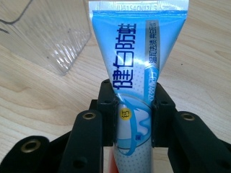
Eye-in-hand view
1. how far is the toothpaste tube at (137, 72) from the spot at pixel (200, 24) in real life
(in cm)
distance from the spot at pixel (200, 24) to the toothpaste tube at (137, 72) is roughly 20.1 cm
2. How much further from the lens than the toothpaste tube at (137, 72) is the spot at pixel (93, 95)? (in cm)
The range offset of the spot at pixel (93, 95) beyond the toothpaste tube at (137, 72) is 11.7 cm.
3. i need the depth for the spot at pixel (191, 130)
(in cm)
The depth of the spot at pixel (191, 130) is 6.3 cm.
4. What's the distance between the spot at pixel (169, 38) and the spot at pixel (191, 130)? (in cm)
The distance from the spot at pixel (169, 38) to the spot at pixel (191, 130) is 4.8 cm.
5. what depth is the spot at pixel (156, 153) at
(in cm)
In camera coordinates, the spot at pixel (156, 153) has a depth of 17.4 cm.
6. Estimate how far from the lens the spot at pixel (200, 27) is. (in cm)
From the lens, the spot at pixel (200, 27) is about 22.5 cm away.
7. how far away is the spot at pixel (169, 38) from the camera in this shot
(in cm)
In this image, the depth of the spot at pixel (169, 38) is roughly 8.3 cm.
